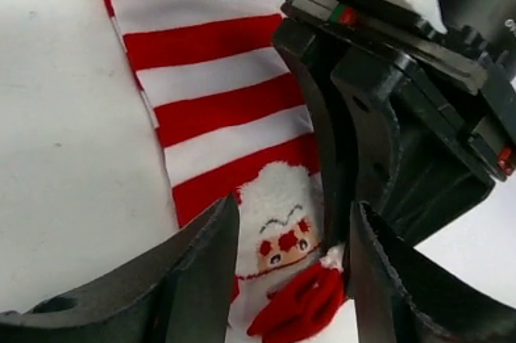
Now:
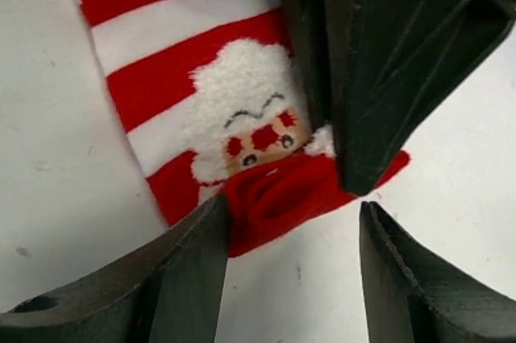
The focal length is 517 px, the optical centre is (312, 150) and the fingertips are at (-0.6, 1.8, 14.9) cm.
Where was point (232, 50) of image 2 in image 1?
[269, 170]
